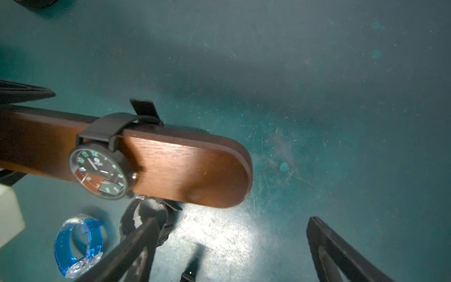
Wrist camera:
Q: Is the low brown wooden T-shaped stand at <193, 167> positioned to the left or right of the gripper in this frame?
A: Left.
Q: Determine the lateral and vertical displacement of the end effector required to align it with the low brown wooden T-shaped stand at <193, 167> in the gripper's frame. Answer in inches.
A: 1.0 in to the left, then 0.9 in up.
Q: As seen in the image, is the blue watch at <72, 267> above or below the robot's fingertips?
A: Below.
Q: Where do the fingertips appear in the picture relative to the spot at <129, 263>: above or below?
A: Above.
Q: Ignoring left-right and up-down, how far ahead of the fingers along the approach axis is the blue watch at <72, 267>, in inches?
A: 2.4 in.
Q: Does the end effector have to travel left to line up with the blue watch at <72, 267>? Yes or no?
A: Yes.
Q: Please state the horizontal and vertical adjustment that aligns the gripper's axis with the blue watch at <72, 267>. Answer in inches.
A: 9.0 in to the left, then 6.7 in down.
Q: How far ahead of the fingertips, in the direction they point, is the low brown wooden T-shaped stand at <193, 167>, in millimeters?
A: 24 mm.
